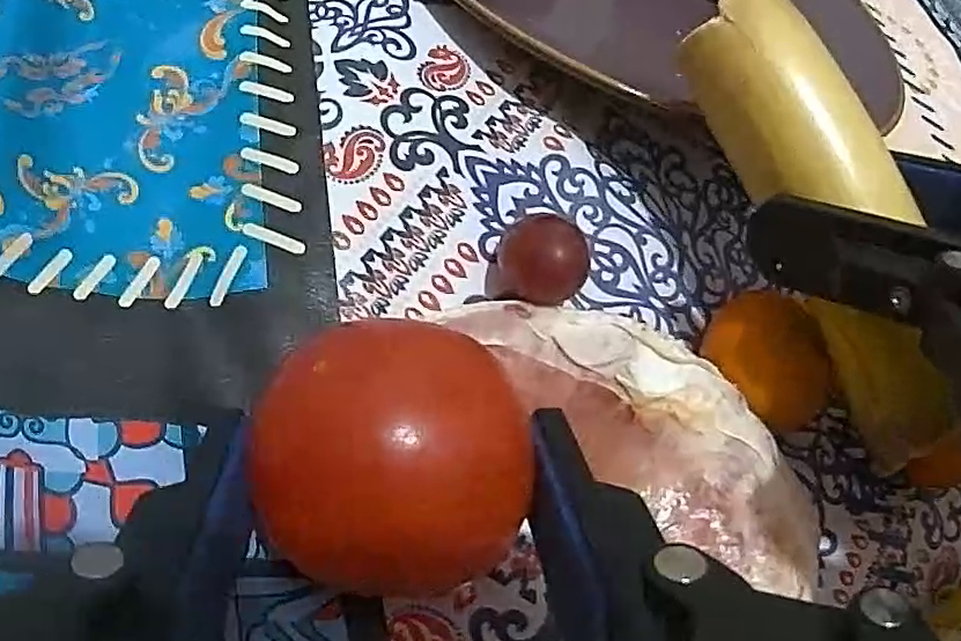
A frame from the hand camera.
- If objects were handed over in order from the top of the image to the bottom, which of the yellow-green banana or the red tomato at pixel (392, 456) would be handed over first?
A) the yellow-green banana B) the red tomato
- A
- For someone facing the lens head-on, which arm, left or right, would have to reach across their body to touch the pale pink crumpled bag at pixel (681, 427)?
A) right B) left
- A
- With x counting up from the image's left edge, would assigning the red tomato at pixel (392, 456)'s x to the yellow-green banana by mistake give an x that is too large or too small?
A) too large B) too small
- B
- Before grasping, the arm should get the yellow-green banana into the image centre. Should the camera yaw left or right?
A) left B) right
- B
